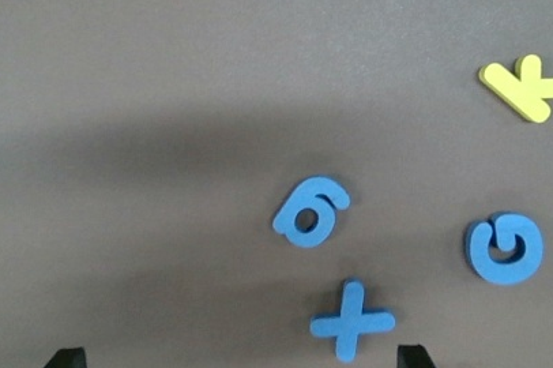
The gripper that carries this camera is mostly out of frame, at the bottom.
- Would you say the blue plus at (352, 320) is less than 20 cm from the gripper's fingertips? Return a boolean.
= True
